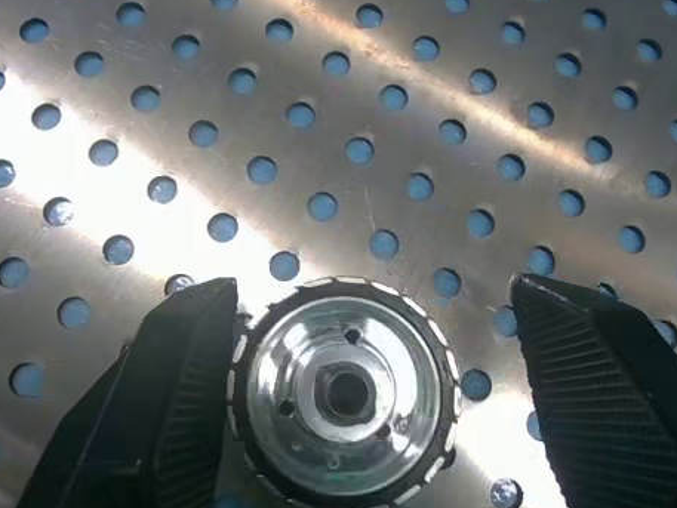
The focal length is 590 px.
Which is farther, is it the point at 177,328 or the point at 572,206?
the point at 572,206

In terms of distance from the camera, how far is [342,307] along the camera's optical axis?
11.3cm

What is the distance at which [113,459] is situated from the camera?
0.201 feet

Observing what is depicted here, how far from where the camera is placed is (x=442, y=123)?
0.477 ft

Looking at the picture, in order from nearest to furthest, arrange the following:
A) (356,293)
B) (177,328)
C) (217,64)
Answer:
(177,328) < (356,293) < (217,64)

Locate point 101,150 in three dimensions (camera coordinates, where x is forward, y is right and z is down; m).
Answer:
(0.131, -0.055, -0.024)

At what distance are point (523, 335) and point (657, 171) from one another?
80mm

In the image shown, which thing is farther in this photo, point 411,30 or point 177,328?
point 411,30

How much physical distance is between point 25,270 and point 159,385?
0.238 feet

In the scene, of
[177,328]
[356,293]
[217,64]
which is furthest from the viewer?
[217,64]

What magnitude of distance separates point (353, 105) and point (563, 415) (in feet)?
0.282

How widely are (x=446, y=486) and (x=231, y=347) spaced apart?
2.12 inches

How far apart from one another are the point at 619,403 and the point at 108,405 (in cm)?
6.1

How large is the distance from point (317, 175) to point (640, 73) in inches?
3.66

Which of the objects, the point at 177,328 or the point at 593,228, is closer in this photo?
the point at 177,328

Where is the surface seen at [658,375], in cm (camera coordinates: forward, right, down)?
(7.2, 3.8, 1.4)

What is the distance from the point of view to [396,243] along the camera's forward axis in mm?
136

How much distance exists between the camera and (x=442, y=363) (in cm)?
11.3

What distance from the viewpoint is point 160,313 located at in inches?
3.64

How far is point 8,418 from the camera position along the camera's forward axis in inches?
4.59

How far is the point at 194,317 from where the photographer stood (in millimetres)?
90

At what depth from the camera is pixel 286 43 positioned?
14.2cm

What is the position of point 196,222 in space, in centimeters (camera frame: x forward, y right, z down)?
(13.1, -3.2, -0.7)
